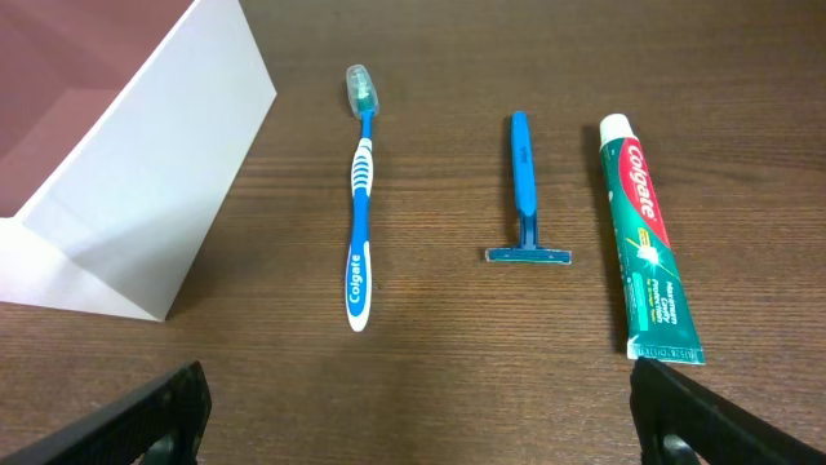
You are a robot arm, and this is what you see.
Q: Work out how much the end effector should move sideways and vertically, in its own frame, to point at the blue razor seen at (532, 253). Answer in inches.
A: 2.5 in right, 1.2 in down
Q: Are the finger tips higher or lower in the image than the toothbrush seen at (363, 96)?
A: lower
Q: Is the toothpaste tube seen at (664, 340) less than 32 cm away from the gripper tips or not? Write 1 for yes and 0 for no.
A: 1
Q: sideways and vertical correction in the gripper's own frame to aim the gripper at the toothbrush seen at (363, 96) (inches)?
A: 1.3 in left, 1.4 in up
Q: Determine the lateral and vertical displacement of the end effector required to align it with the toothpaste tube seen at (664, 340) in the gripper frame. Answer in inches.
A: 4.5 in right, 2.0 in down
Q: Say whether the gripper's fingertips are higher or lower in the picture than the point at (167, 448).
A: higher
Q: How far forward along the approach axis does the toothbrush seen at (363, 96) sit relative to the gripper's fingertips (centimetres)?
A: 22.7 cm
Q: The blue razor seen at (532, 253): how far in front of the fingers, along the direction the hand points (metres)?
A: 0.120 m
